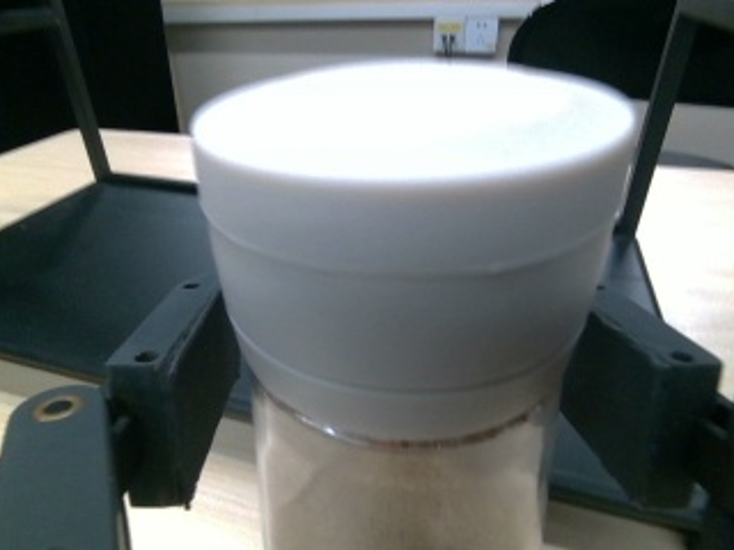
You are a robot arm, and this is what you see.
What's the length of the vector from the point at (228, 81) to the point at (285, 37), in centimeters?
~26.2 cm.
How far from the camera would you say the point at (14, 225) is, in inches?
~17.2 in.
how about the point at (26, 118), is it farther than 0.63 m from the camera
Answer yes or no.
Yes.
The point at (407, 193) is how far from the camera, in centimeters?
~5.2 cm.
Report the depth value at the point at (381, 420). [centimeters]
~6.6 cm.
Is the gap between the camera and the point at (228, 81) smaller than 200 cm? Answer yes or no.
Yes.
